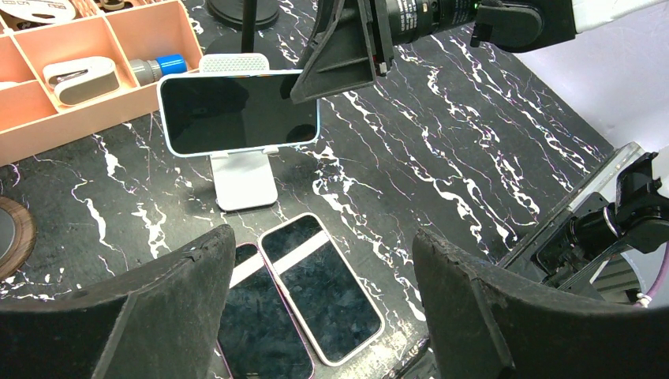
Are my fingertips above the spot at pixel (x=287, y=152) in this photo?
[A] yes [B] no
[B]
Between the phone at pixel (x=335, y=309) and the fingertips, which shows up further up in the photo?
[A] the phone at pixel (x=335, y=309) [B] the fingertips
[B]
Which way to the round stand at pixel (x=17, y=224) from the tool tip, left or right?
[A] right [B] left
[B]
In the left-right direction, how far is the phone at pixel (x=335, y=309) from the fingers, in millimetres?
10 millimeters to the right
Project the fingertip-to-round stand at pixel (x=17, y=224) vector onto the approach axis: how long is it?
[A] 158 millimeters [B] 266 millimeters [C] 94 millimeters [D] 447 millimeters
[C]
